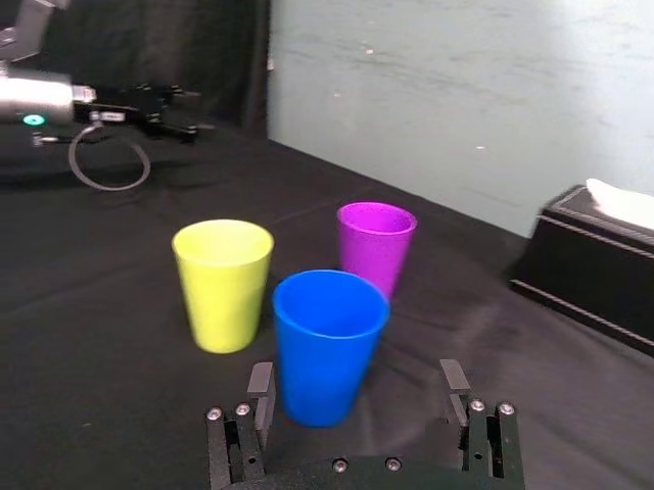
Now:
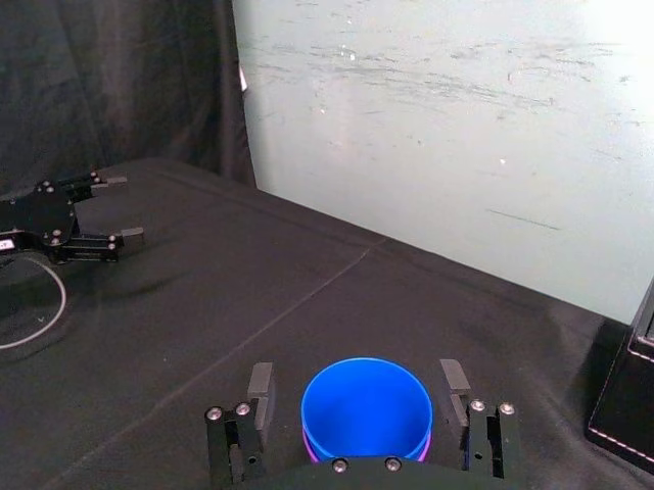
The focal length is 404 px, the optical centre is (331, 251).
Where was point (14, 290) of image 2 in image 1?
[92, 171]
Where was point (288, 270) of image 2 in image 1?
[307, 189]
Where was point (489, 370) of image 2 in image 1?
[451, 254]
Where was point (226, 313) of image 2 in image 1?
[261, 205]
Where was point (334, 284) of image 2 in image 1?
[342, 201]
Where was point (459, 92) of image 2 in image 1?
[453, 88]
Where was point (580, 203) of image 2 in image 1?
[536, 185]
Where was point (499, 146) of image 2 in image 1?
[479, 134]
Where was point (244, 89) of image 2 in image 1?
[271, 69]
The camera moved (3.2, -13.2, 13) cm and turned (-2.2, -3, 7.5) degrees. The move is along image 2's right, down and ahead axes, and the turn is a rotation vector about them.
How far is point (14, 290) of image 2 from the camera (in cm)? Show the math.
Match in image 1: (92, 171)
Lens distortion: small
With the camera's turn undone = (92, 171) rotated by (2.2, 3, -7.5) degrees = (109, 187)
Shift in y = 187 - 290 = -103 px
Pixels from centre = 187 - 251 = -64 px
Depth = (focal length * move down - pixels from centre * move ahead) / shift = (404 * (-13.2) - (-64) * 13) / (-103) = (-5332.8 - (-832)) / (-103) = -4500.8 / (-103) = 43.7 cm
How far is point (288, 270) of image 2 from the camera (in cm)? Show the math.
Match in image 1: (307, 189)
Lens distortion: small
With the camera's turn undone = (307, 189) rotated by (2.2, 3, -7.5) degrees = (319, 176)
Shift in y = 176 - 270 = -94 px
Pixels from centre = 176 - 251 = -75 px
Depth = (focal length * move down - pixels from centre * move ahead) / shift = (404 * (-13.2) - (-75) * 13) / (-94) = (-5332.8 - (-975)) / (-94) = -4357.8 / (-94) = 46.4 cm
